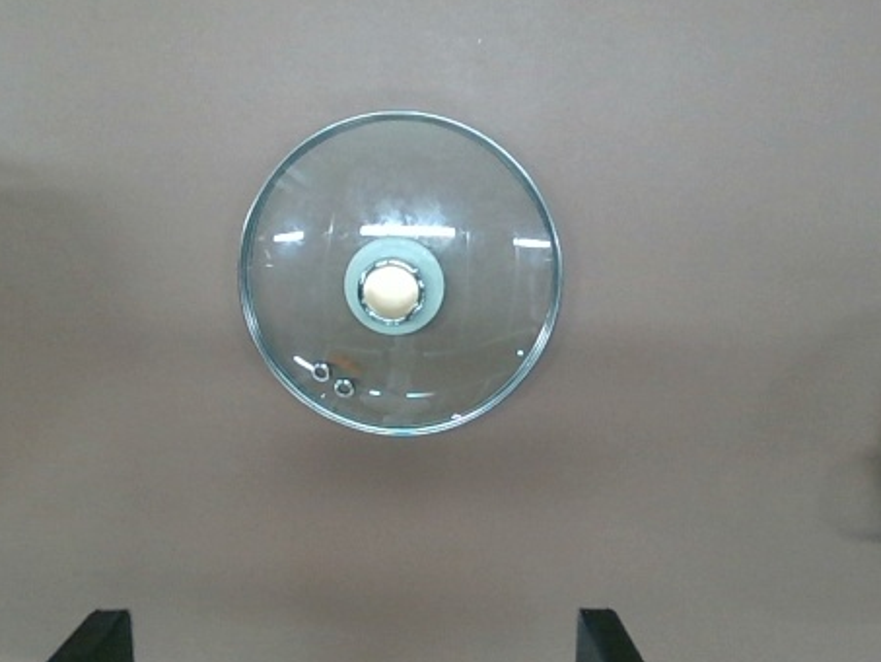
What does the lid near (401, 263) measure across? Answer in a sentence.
The true width of the lid near (401, 263) is 237 mm.

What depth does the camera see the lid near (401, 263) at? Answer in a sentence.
Seen from the camera, the lid near (401, 263) lies at a depth of 525 mm.

